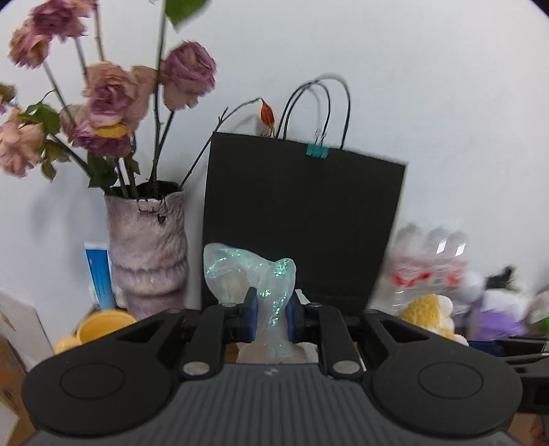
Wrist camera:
Q: From this vantage point, how far off is the crumpled iridescent plastic bag at (254, 274)? Tell me briefly.
A: About 145 mm from the camera.
Q: From this vantage point, how far off is the point at (423, 321)? Tell me briefly.
A: About 181 mm from the camera.
Q: From this vantage point, how far off is the point at (190, 189)? Tell me briefly.
A: About 420 mm from the camera.
Q: From this vantage point, how far off is the point at (166, 268)? Tell me briefly.
A: About 354 mm from the camera.
Q: From this vantage point, how far off is the black paper bag at (302, 220)? Tell me briefly.
A: About 324 mm from the camera.
Q: From this vantage point, how far off is the point at (324, 143)? Tell me briefly.
A: About 409 mm from the camera.
